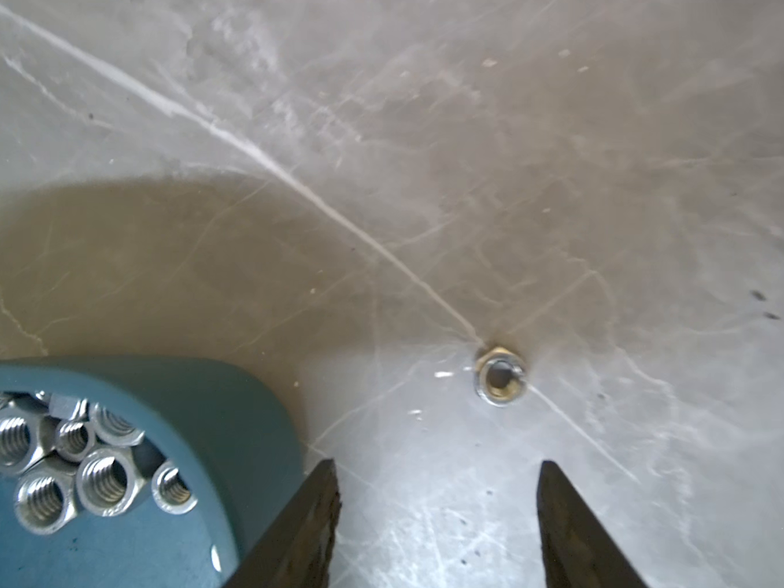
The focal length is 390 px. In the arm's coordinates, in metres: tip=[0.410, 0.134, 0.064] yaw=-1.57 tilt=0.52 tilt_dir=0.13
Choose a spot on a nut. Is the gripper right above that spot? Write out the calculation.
Nut: pixel (17, 436)
Where the gripper would land: (439, 405)
Offset right in the image ≈ -0.167 m
Offset up in the image ≈ -0.014 m
Image right, in the arm's axes = (cos(yaw), sin(yaw)) = (cos(-1.57), sin(-1.57)) = (0.001, -1.000)
Image up, in the arm's axes = (-sin(yaw), cos(yaw)) = (1.000, 0.001)
Move = offset right × image right + offset up × image up = -0.167 × (0.001, -1.000) + (-0.014) × (1.000, 0.001) = (-0.014, 0.167) m
New position = tip + move = (0.410, 0.134) + (-0.014, 0.167) = (0.396, 0.301) m
Distance to move = √((-0.014)² + 0.167²) = 0.168 m
Lined up (within 0.02 m)? 0.168 ≥ 0.02, so no
